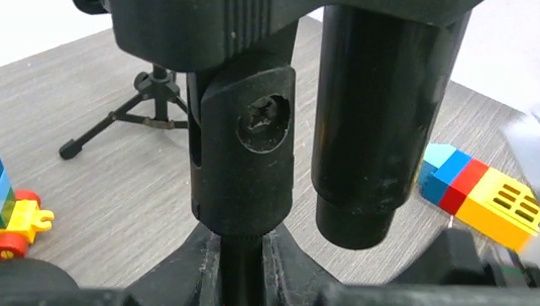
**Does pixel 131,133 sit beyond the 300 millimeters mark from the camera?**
yes

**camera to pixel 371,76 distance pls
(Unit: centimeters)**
approximately 9.9 centimeters

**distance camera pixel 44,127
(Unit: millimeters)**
approximately 474 millimeters

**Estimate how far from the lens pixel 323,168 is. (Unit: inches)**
approximately 4.8 inches

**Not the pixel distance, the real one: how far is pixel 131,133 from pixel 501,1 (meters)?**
approximately 0.512 meters

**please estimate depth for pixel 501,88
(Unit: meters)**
approximately 0.650 meters

